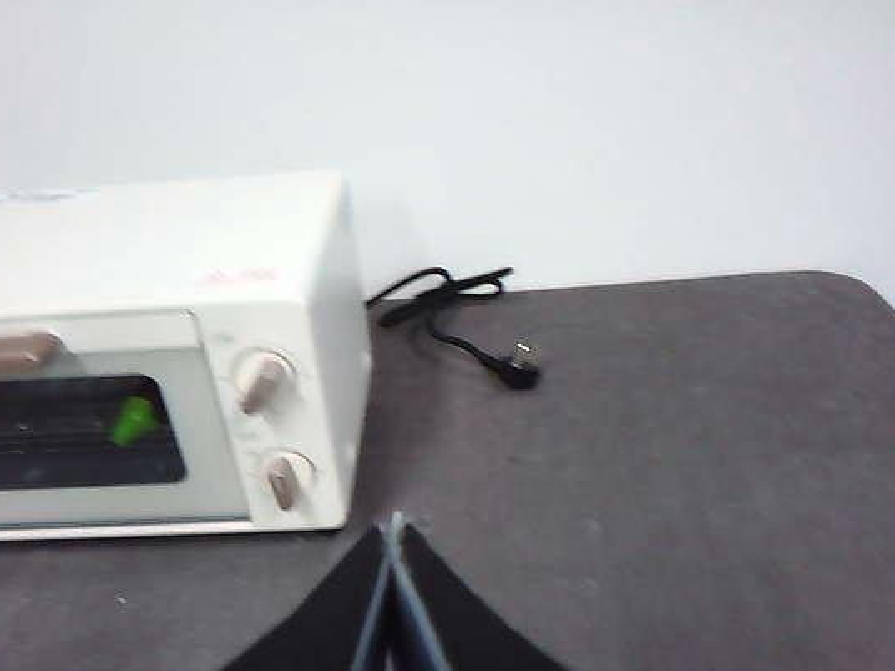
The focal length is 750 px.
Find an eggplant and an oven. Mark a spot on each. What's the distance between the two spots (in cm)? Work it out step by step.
Eggplant: pixel (136, 421), depth ≈ 47.8 cm
Oven: pixel (97, 359), depth ≈ 43.5 cm
Gap across the image ≈ 3.8 cm
Depth gap = 47.8 - 43.5 = 4.3 cm
Straight-line distance = sqrt(gap across the image^2 + depth gap^2) = sqrt(3.8^2 + 4.3^2) = 5.7 cm
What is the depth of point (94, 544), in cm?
54.9
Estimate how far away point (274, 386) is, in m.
0.42
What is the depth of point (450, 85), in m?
0.69
